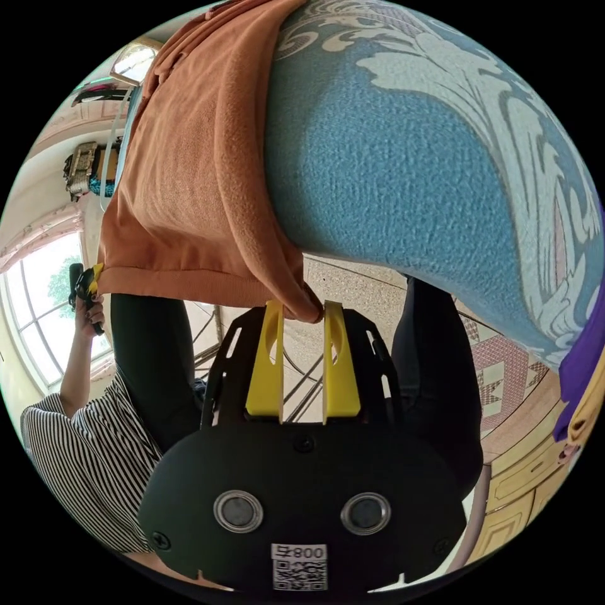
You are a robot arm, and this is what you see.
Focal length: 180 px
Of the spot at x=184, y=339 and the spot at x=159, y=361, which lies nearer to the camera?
The spot at x=159, y=361.
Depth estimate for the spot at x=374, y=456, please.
Close to 4.0 cm.
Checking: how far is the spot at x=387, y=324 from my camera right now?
About 62.2 cm.
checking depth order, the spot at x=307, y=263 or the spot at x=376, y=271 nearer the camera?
The spot at x=376, y=271 is in front.
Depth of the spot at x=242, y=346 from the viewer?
Maybe 8.3 cm.
